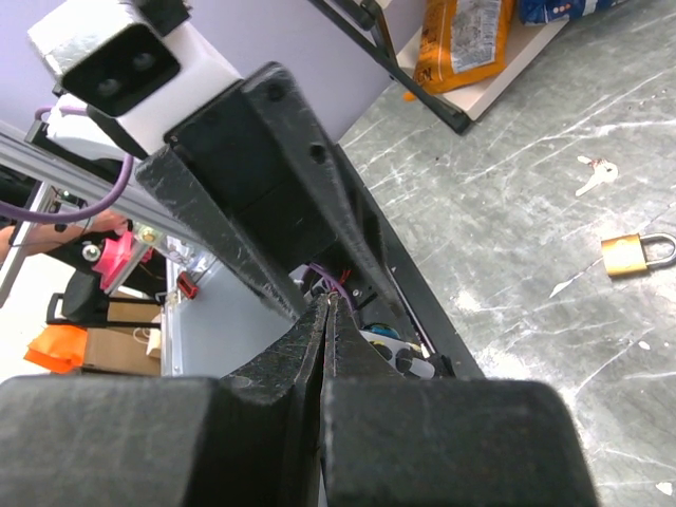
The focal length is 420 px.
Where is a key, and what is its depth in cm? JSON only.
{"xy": [606, 171], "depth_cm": 42.9}
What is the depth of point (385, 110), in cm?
73.8
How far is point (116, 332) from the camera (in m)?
2.266
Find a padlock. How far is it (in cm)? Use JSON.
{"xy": [625, 258], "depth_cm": 37.4}
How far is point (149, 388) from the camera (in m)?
0.033
